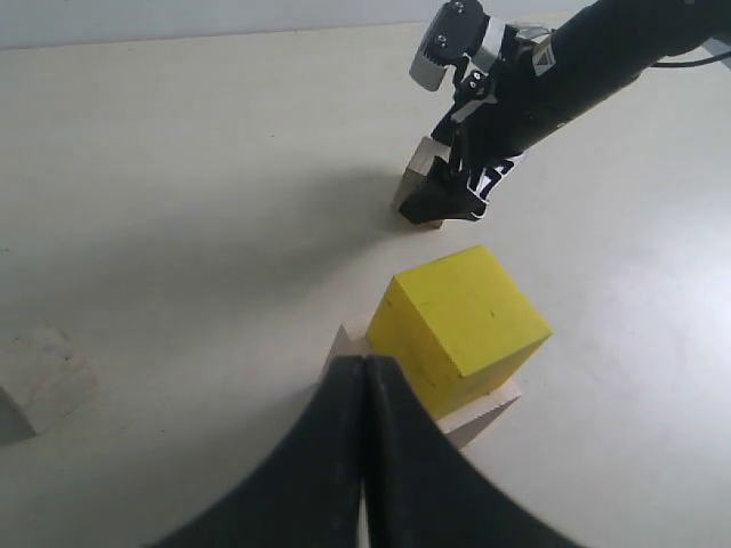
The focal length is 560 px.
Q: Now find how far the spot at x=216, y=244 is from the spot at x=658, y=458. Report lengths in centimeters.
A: about 36.2 cm
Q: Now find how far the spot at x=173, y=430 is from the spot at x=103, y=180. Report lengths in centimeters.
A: about 21.8 cm
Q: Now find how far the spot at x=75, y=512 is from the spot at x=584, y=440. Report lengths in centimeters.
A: about 32.8 cm
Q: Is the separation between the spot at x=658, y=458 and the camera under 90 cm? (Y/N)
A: Y
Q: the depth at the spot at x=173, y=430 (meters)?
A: about 0.345 m
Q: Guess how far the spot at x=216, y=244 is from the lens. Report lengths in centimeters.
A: about 43.8 cm
